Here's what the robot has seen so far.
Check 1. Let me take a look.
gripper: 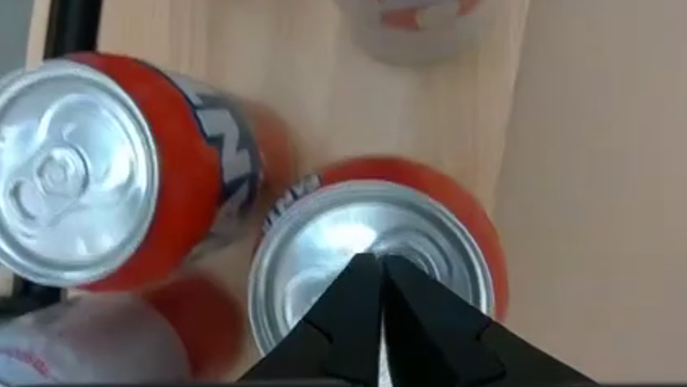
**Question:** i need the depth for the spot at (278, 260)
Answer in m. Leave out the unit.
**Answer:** 0.122

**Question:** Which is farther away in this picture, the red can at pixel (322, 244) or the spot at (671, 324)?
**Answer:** spot at (671, 324)

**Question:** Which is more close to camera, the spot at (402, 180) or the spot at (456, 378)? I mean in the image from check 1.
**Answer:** spot at (456, 378)

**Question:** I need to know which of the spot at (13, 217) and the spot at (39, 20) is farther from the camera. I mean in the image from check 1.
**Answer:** spot at (39, 20)

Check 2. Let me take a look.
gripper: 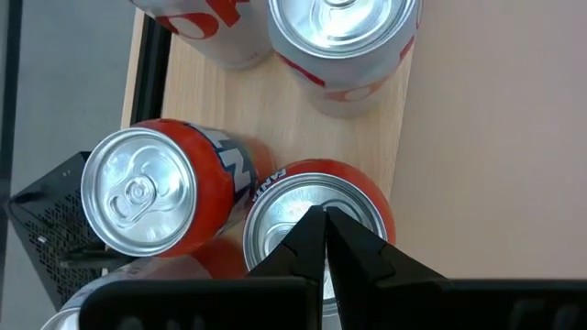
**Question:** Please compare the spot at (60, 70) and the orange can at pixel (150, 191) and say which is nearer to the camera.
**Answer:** orange can at pixel (150, 191)

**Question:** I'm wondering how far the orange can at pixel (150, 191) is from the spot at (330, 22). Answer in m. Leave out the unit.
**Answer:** 0.097

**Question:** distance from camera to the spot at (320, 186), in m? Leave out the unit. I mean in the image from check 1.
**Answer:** 0.124

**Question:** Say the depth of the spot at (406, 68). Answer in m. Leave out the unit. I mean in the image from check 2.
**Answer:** 0.222

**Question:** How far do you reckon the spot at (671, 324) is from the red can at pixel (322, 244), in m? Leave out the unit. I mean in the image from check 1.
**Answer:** 0.235

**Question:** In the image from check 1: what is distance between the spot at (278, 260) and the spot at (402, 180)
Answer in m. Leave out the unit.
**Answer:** 0.034

